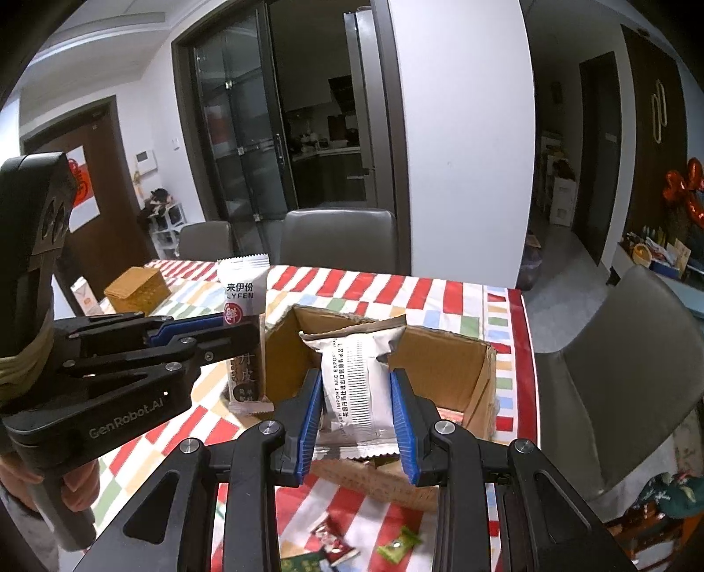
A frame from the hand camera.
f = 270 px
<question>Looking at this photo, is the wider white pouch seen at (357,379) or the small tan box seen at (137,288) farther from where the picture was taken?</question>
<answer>It would be the small tan box.</answer>
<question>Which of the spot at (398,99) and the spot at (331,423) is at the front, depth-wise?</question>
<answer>the spot at (331,423)</answer>
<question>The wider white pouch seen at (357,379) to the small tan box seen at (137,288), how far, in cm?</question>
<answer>Looks like 78.8 cm.</answer>
